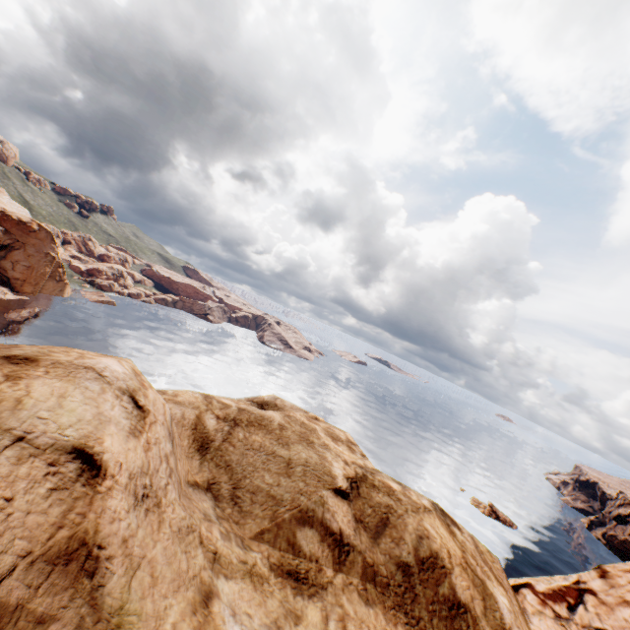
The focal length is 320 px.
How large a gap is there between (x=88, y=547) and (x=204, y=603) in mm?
983

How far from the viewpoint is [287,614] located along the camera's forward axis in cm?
269

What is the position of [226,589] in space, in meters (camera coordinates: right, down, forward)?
(-0.73, 2.27, 2.61)

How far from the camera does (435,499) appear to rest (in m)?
71.7

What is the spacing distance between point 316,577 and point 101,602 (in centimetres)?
208

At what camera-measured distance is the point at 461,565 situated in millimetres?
3787

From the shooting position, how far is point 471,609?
339 cm

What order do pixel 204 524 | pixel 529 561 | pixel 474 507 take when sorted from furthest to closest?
pixel 474 507 → pixel 529 561 → pixel 204 524

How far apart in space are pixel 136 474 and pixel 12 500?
36.3 inches

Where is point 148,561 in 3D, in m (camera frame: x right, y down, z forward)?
(-1.20, 1.78, 2.27)

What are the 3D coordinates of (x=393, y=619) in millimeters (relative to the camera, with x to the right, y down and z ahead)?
(755, 2937, 3037)

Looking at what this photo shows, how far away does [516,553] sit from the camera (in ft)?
208

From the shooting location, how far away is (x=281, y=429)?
5273 mm

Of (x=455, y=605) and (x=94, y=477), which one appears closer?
(x=94, y=477)

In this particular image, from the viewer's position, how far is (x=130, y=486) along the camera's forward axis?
8.30 feet

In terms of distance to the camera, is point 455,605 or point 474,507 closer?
point 455,605

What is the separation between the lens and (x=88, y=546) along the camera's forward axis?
1.97 metres

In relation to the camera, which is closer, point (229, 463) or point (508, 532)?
point (229, 463)

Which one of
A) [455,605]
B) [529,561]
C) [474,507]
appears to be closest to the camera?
[455,605]

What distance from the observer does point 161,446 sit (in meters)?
3.20

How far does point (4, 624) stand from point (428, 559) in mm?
3820

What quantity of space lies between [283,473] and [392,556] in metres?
1.60

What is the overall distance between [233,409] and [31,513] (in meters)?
3.68
